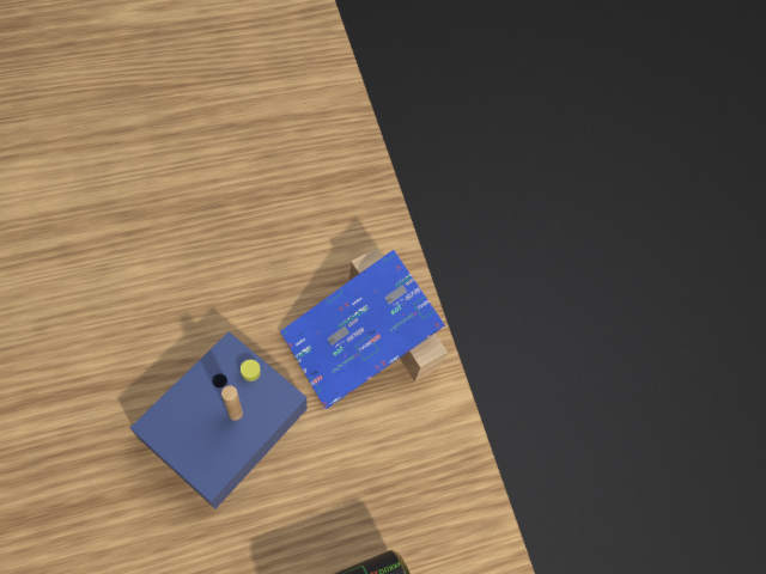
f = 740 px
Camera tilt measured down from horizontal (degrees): 63
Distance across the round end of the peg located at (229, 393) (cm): 1.4
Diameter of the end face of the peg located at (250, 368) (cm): 1.9
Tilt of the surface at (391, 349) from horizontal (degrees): 25
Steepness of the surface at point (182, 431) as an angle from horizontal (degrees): 0
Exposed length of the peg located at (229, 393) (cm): 6.3
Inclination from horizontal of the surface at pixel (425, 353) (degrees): 0
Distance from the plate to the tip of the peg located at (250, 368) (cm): 1.0
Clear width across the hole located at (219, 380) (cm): 1.5
